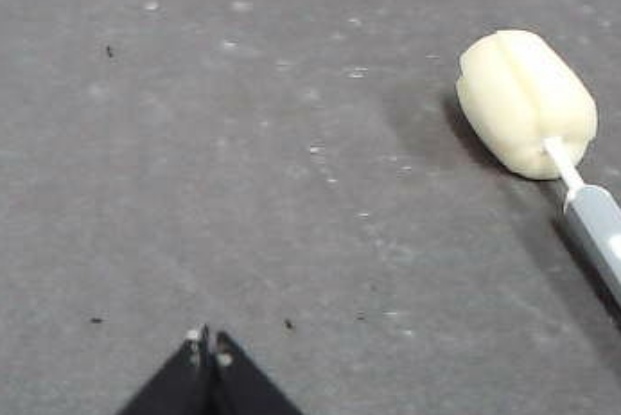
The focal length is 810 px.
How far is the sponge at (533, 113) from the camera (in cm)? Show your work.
Actual size ~ 8.0 cm
Edge pixels: (473, 45), (577, 162)
Size in pixels = sqrt((577 - 473)**2 + (162 - 45)**2) = 157 px
Distance = focal length * actual size / size in pixels = 810 * 8.0 / 157 = 41.3 cm
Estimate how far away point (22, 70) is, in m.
0.48
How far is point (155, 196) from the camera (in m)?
0.38
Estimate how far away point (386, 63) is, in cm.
51.3
